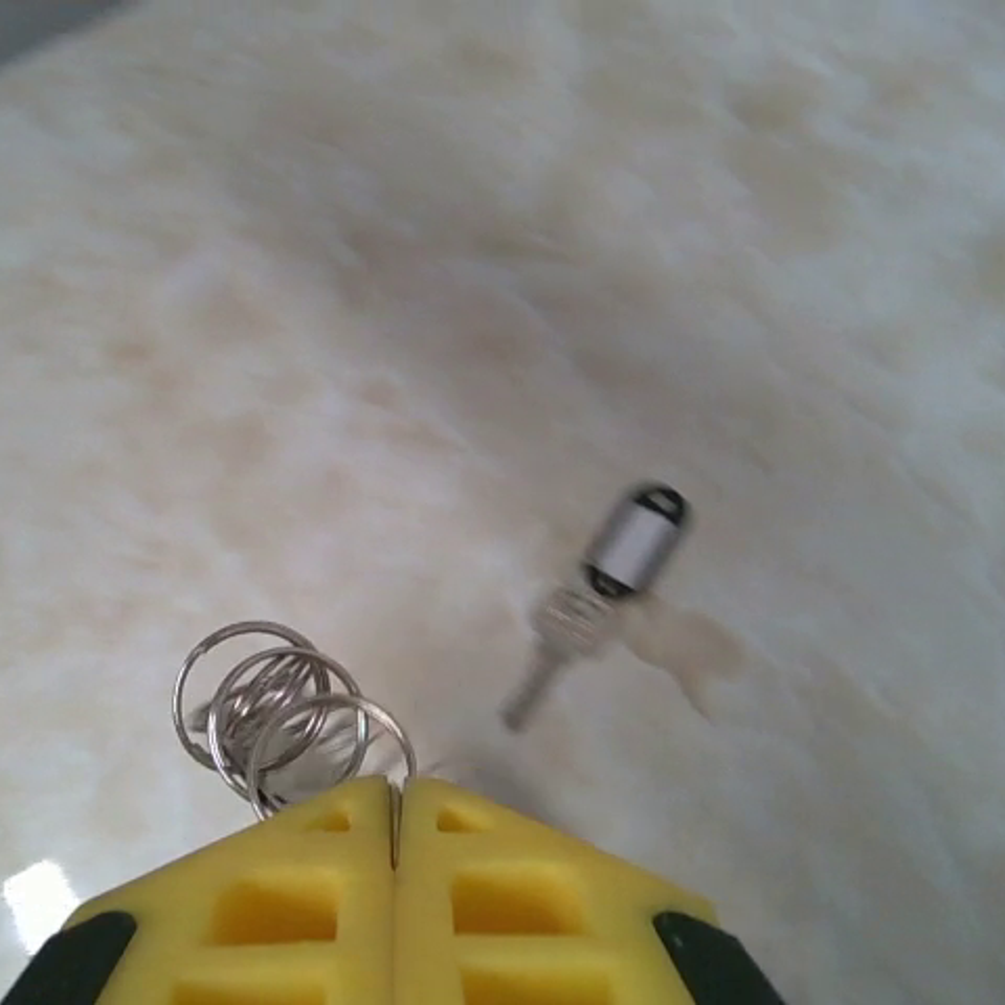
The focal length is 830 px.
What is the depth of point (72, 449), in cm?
33.9
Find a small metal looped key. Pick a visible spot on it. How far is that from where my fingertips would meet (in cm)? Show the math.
Where the fingertips would meet: at (399, 822), depth ~ 9.3 cm
Small metal looped key: at (624, 560), depth ~ 27.9 cm
Ahead = object depth - fingertip depth = 27.9 - 9.3 = 18.6 cm
Right of the fingertips ~ 7.7 cm
Down from the fingertips ~ -1.9 cm
Distance = sqrt(ahead**2 + right**2 + down**2) = sqrt(18.6**2 + 7.7**2 + (-1.9)**2) = 20.2 cm
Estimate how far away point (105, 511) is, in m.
0.320
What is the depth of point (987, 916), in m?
0.215
